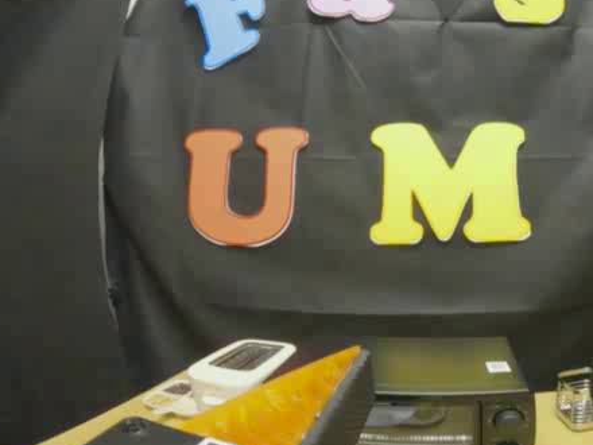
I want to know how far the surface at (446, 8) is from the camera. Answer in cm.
About 97.5 cm from the camera.
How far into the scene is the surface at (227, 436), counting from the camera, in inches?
3.9 in or so.
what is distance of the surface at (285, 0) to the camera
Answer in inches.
Estimated at 43.8 in.
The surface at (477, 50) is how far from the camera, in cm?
About 93.6 cm from the camera.
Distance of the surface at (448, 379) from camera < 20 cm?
No.
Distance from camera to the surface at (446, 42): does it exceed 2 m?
No.
